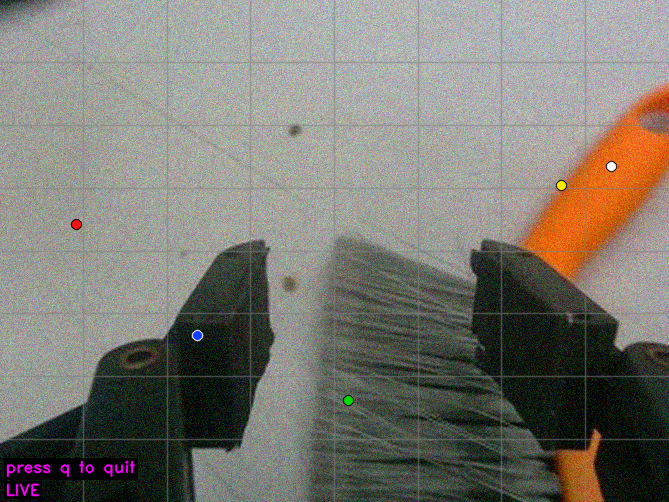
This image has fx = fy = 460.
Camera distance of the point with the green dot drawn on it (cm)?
14.5 cm

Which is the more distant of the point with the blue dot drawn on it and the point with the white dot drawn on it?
The point with the white dot drawn on it

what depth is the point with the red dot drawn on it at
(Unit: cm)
19.8 cm

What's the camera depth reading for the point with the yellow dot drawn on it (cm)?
17.5 cm

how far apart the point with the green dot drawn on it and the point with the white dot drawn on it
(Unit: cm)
12.8 cm

